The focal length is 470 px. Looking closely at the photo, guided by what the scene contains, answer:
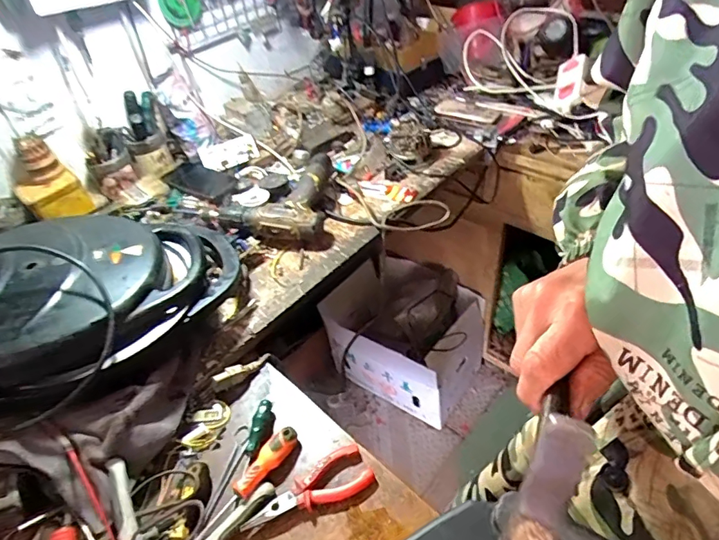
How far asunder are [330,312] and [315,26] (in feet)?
2.570

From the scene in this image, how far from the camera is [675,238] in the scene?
22.8 centimetres

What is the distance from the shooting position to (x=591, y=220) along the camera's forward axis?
35.0 centimetres

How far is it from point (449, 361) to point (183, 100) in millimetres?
934

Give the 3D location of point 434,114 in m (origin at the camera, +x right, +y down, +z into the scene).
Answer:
(0.174, -0.359, 1.085)

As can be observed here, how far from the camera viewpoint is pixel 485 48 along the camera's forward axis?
1.201 meters

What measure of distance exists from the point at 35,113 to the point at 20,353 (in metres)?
0.638

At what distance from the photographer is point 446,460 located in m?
1.322

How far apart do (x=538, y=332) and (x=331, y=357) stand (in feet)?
4.046

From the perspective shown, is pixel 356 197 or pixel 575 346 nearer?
pixel 575 346

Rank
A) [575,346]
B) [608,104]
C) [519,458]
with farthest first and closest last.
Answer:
[519,458]
[608,104]
[575,346]

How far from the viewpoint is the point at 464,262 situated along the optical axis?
140.0 centimetres

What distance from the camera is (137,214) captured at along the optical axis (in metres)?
0.932

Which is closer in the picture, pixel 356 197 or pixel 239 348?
pixel 239 348

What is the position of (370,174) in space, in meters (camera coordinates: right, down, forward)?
(0.022, -0.190, 0.939)

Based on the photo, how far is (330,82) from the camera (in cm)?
119.7

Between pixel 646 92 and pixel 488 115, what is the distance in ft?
2.648

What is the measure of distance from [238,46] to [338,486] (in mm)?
1125

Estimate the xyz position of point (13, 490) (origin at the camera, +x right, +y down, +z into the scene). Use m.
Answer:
(-0.368, 0.234, 0.499)

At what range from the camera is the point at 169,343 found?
0.593 metres

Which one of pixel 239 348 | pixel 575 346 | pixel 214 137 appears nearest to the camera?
pixel 575 346

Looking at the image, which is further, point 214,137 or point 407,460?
point 407,460

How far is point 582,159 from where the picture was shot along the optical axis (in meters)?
0.960
